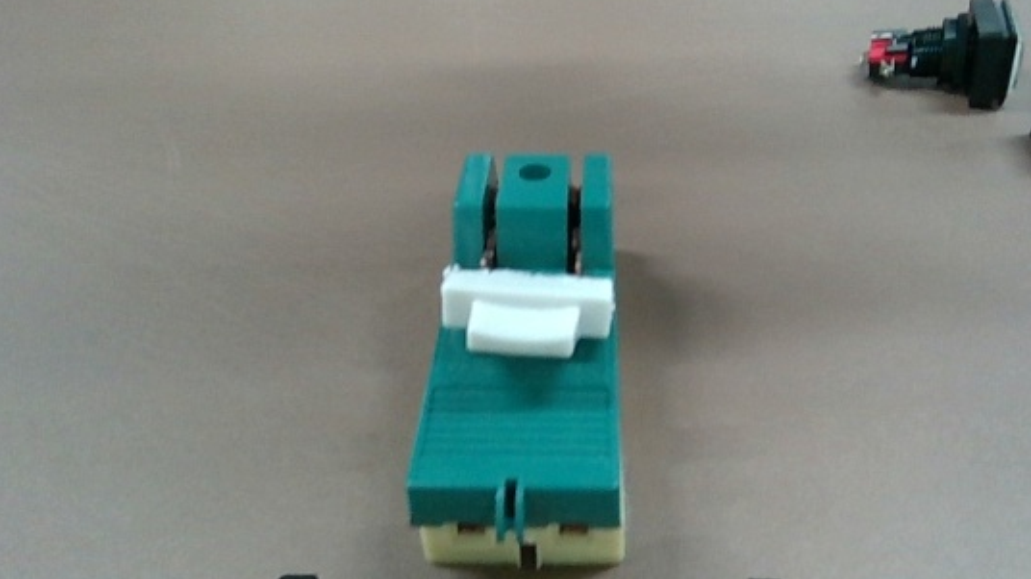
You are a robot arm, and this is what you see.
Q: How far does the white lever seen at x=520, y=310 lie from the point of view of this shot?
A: The white lever seen at x=520, y=310 appears at a camera distance of 0.166 m.
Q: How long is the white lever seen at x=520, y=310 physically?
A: The length of the white lever seen at x=520, y=310 is about 0.038 m.
